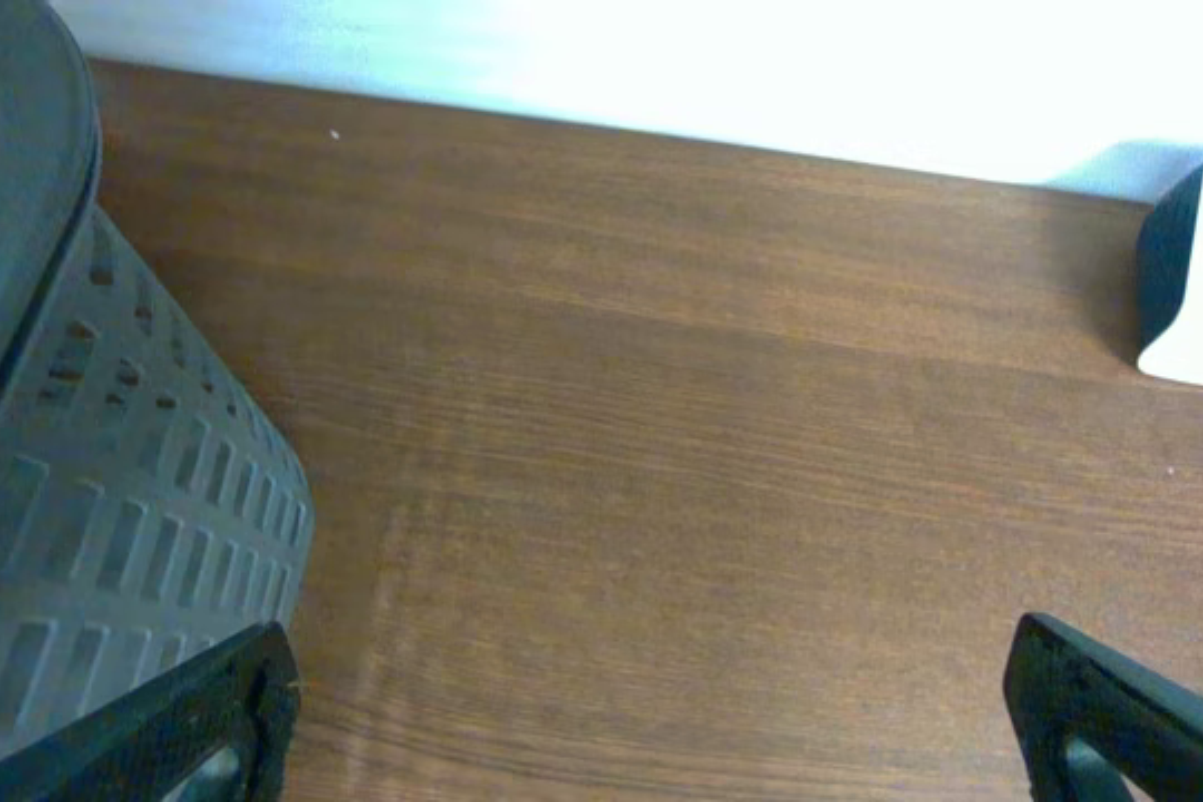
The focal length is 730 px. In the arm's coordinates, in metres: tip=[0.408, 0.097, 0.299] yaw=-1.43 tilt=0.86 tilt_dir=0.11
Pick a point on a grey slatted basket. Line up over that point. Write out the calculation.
Grey slatted basket: pixel (128, 502)
Where the gripper would land: (632, 698)
Error right in the image ≈ -0.158 m
Error up in the image ≈ 0.051 m
Image right, in the arm's axes = (cos(yaw), sin(yaw)) = (cos(-1.43), sin(-1.43)) = (0.140, -0.990)
Image up, in the arm's axes = (-sin(yaw), cos(yaw)) = (0.990, 0.140)
Move = error right * image right + error up * image up = -0.158 * (0.140, -0.990) + 0.051 * (0.990, 0.140) = (0.028, 0.164) m
New position = tip + move = (0.408, 0.097) + (0.028, 0.164) = (0.436, 0.261) m
Length of the move = sqrt(0.028^2 + 0.164^2) = 0.166 m
Lined up before the move (within 0.02 m)? 0.166 >= 0.02, so no
